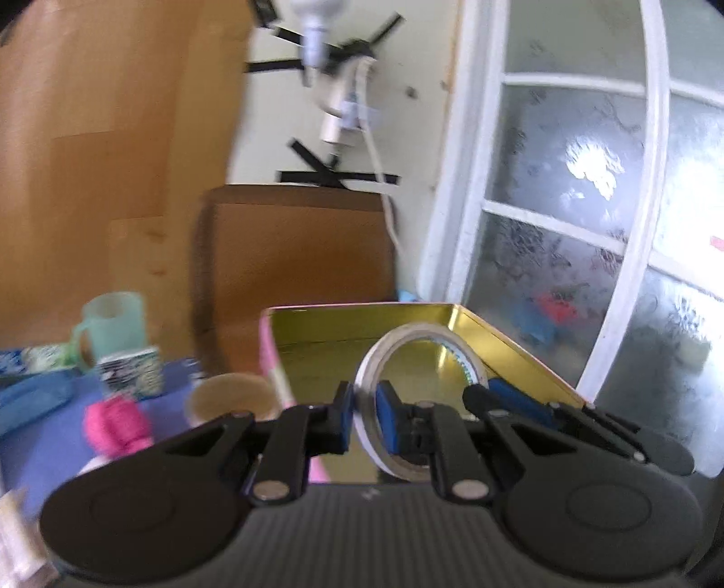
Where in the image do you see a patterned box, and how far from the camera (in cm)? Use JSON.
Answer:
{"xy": [131, 371], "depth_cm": 29.4}

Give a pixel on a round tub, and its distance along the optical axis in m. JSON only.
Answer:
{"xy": [233, 398], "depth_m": 0.268}

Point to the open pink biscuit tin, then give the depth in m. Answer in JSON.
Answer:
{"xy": [507, 344], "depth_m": 0.426}

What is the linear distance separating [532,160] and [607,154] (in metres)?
0.15

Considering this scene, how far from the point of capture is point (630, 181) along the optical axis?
1.218ft

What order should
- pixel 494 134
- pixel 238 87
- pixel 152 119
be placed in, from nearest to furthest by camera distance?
pixel 152 119
pixel 238 87
pixel 494 134

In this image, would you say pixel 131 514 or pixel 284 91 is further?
pixel 284 91

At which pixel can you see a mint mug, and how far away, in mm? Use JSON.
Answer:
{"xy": [113, 324], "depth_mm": 300}

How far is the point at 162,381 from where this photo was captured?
0.35 meters

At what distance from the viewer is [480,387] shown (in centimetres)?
19.3

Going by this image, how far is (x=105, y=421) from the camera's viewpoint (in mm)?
205

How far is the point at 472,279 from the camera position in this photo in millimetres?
674

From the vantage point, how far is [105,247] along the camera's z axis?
342 millimetres

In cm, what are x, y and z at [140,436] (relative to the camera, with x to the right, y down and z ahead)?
(-19.9, 10.9, 22.8)

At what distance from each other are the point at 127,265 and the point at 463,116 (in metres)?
0.64

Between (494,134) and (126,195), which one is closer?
(126,195)

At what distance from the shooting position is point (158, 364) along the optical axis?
12.44 inches

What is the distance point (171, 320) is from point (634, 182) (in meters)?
0.72

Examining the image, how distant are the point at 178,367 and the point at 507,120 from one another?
2.282 ft

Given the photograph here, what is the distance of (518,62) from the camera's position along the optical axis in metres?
0.48

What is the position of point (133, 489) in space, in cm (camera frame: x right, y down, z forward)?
(-4.8, 3.7, 4.9)
